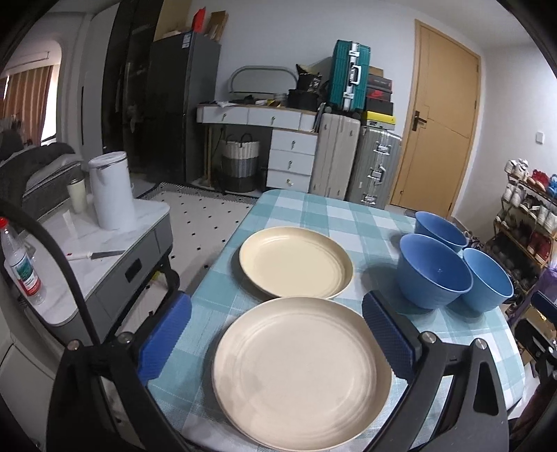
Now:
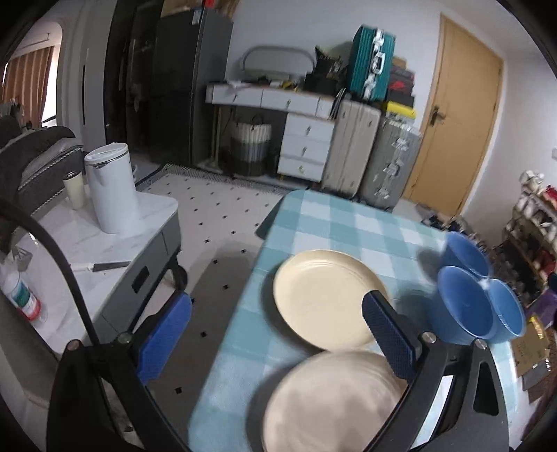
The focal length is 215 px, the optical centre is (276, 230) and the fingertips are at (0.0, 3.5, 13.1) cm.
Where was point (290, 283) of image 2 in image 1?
[256, 251]
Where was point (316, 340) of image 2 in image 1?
[281, 293]
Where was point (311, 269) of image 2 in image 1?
[276, 241]
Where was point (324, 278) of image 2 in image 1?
[289, 249]
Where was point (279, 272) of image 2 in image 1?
[245, 242]
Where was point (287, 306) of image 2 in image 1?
[252, 269]
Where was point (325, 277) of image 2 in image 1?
[290, 248]
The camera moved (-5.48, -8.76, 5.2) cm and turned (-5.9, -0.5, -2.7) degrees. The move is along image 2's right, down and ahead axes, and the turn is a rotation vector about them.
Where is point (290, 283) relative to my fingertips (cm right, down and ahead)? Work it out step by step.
Match in image 1: (256, 251)
Lens distortion: small
Corrected for the turn = (256, 251) rotated by (5.9, 0.5, 2.7) degrees = (258, 228)
Parallax in y = 228 - 283 = -55 px
Pixels from centre = 228 - 230 = -2 px
Depth = (focal length · move down - pixels from centre · move ahead) / parallax = (215 · (-8.76) - (-2) · 5.2) / (-55) = (-1883.4 - (-10.4)) / (-55) = -1873 / (-55) = 34.1 cm
Right of the camera = (x - centre x) · depth / focal length = (290 - 276) · 34.1 / 215 = 2.2 cm
Down from the camera = (y - centre y) · depth / focal length = (283 - 230) · 34.1 / 215 = 8.4 cm
Offset = (right, down, depth) - fingertips = (2.2, 8.4, 34.1) - (0.0, 3.5, 13.1) = (2.2, 4.9, 21.0) cm
Is that point where the fingertips would close? no
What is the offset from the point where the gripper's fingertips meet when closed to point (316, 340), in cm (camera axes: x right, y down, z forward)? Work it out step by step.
Match in image 1: (281, 293)
Lens distortion: too large to triangulate
Depth ≈ 26.3 cm
Right of the camera ≈ 5.5 cm
Down from the camera ≈ 15.0 cm
Offset = (right, down, depth) - fingertips = (5.5, 15.0, 26.3) - (0.0, 3.5, 13.1) = (5.5, 11.5, 13.2) cm
Is that point where the fingertips would close? no
